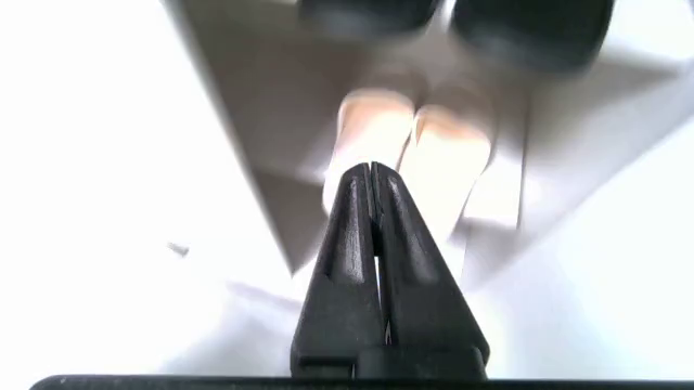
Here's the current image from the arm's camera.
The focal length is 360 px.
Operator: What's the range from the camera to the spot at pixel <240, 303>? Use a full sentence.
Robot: As far as I can tell, the spot at pixel <240, 303> is 0.668 meters from the camera.
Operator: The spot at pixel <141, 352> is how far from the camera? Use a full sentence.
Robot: From the lens, the spot at pixel <141, 352> is about 0.655 meters away.
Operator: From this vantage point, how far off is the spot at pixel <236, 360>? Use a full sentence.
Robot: From where the picture was taken, the spot at pixel <236, 360> is about 0.631 meters away.
